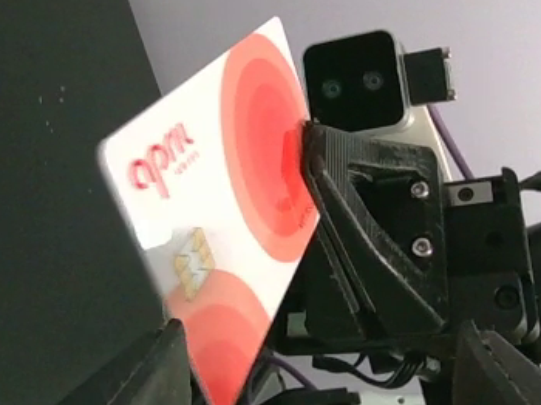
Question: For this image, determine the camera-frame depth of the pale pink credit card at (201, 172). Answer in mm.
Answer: 111 mm.

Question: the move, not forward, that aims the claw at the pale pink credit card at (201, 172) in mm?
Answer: Left: 22 mm / up: 19 mm.

